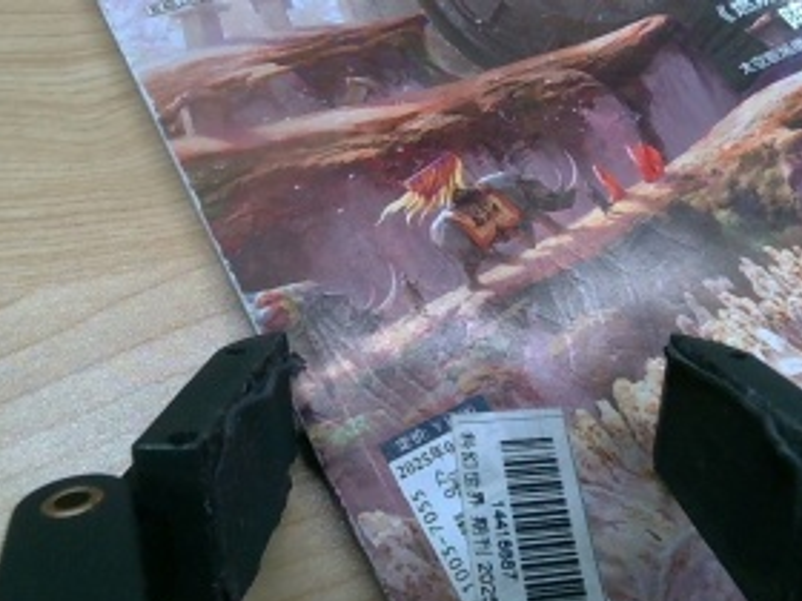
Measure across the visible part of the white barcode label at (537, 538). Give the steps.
Actual size ~ 1.9 cm
Edges: (471, 552), (586, 529)
Size in pixels = sqrt((586 - 471)**2 + (552 - 529)**2) = 117 px
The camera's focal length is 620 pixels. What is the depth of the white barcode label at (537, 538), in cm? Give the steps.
Distance = focal length * actual size / size in pixels = 620 * 1.9 / 117 = 10.1 cm
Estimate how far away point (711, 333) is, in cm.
12.3
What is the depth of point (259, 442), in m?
0.077
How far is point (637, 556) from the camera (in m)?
0.099
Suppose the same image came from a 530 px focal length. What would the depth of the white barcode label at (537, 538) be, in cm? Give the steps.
Distance = focal length * actual size / size in pixels = 530 * 1.9 / 117 = 8.6 cm
